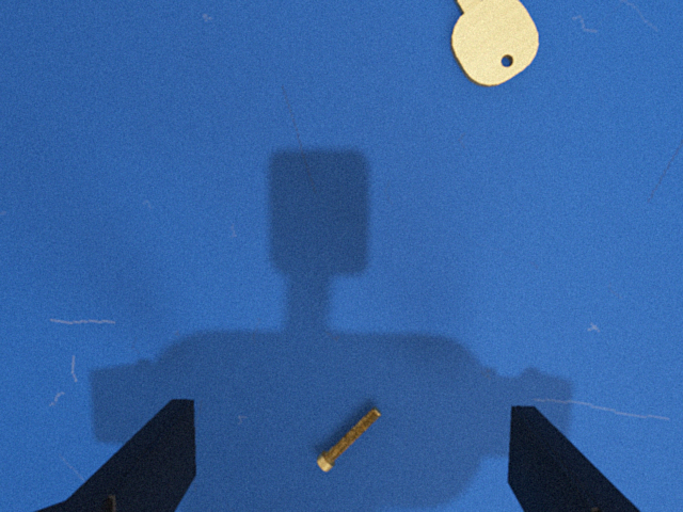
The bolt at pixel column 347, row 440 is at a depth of 15.6cm.
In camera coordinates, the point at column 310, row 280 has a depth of 15.3cm.
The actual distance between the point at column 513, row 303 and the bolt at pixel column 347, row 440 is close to 7.4cm.
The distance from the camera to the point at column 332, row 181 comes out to 14.8cm.
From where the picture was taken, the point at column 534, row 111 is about 14.2cm away.
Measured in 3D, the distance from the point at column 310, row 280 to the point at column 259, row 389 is 4.4cm.
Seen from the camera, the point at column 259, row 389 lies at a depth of 16.0cm.
